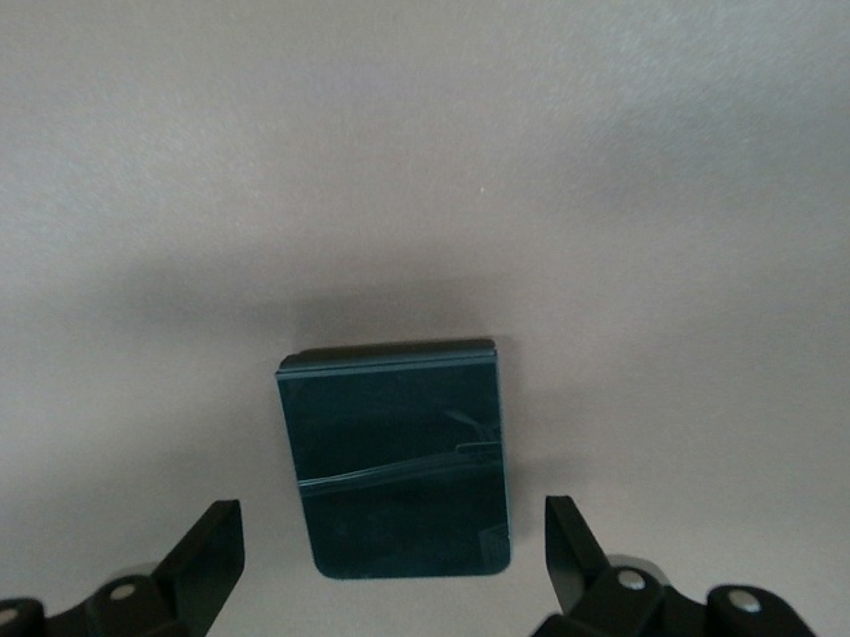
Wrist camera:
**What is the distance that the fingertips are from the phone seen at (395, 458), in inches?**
Approximately 0.6 in.

